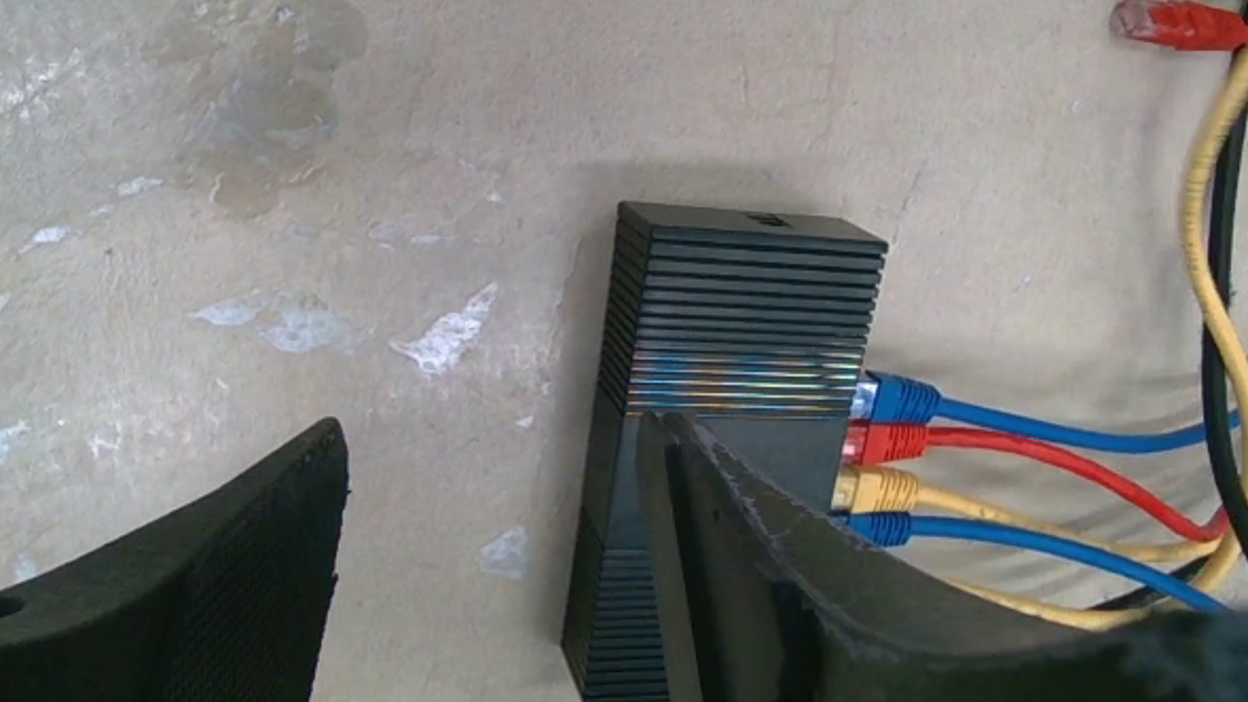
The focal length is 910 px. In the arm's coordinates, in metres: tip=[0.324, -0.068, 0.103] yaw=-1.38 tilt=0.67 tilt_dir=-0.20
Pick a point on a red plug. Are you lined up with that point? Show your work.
Red plug: pixel (1181, 26)
Spot straight below the gripper: (419, 293)
Offset right in the picture ≈ 0.238 m
Offset up in the picture ≈ 0.072 m
Picture right, in the arm's axes = (cos(yaw), sin(yaw)) = (cos(-1.38), sin(-1.38)) = (0.190, -0.982)
Picture up, in the arm's axes = (-sin(yaw), cos(yaw)) = (0.982, 0.190)
Move = offset right × picture right + offset up × picture up = 0.238 × (0.190, -0.982) + 0.072 × (0.982, 0.190) = (0.116, -0.220) m
Goal = tip + move = (0.324, -0.068) + (0.116, -0.220) = (0.440, -0.288) m
Length of the move = √(0.116² + (-0.220)²) = 0.249 m
Lined up (within 0.02 m)? 0.249 ≥ 0.02, so no
